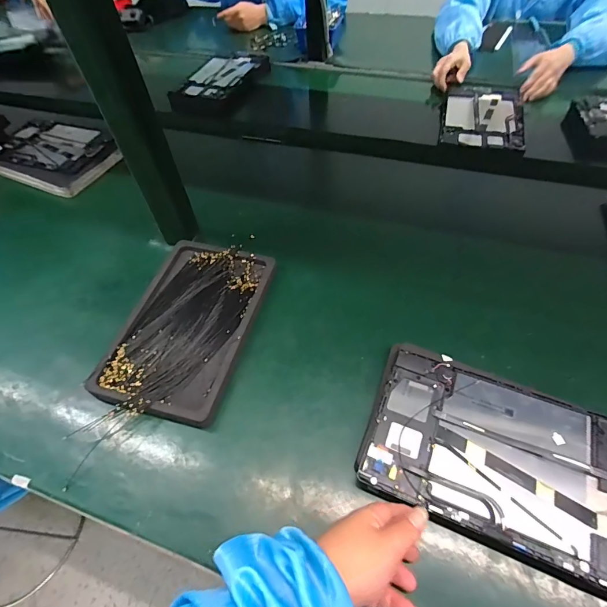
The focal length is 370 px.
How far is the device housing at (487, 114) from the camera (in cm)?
78.9
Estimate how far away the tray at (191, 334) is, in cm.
49.1
